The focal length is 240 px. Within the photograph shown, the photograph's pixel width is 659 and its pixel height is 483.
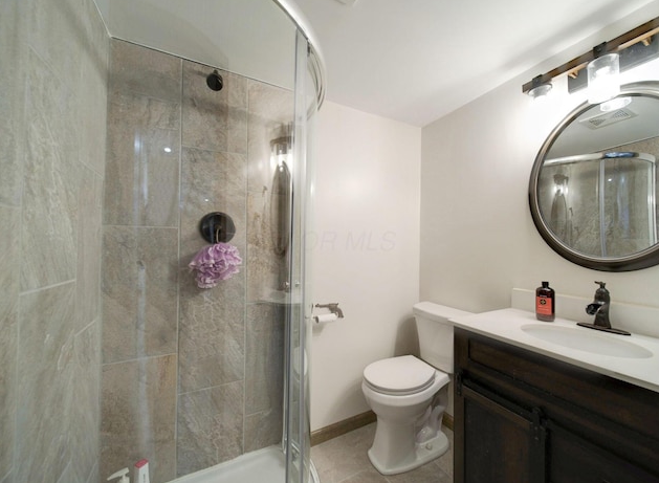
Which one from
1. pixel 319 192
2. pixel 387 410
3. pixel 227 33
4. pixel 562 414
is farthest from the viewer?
pixel 319 192

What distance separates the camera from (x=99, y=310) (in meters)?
0.92

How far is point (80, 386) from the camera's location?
0.79 meters

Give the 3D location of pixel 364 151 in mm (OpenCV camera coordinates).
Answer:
(243, -632, 1705)

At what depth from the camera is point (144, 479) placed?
38.7 inches

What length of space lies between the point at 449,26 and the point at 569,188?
93 centimetres

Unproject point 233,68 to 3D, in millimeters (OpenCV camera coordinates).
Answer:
(-469, -842, 1180)

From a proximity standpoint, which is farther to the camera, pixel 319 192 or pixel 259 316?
pixel 319 192

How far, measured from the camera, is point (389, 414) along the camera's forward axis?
4.18ft

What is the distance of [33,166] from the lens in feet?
1.76

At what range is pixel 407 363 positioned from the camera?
4.98 ft

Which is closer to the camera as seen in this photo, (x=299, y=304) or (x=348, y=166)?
(x=299, y=304)

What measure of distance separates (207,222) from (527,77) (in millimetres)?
1811

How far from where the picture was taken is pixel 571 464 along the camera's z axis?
2.46 feet

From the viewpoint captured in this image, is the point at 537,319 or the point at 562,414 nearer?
the point at 562,414

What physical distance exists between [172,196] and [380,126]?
1.43m

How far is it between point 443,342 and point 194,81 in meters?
1.90

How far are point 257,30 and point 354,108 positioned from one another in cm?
82

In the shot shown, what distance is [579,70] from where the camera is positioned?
43.1 inches

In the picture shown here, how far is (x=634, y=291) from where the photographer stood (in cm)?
96

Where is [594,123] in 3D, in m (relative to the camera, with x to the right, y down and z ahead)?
(1.19, -0.53, 1.09)

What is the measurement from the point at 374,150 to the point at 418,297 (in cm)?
115

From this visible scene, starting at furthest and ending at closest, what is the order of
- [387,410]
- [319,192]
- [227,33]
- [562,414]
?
1. [319,192]
2. [387,410]
3. [227,33]
4. [562,414]
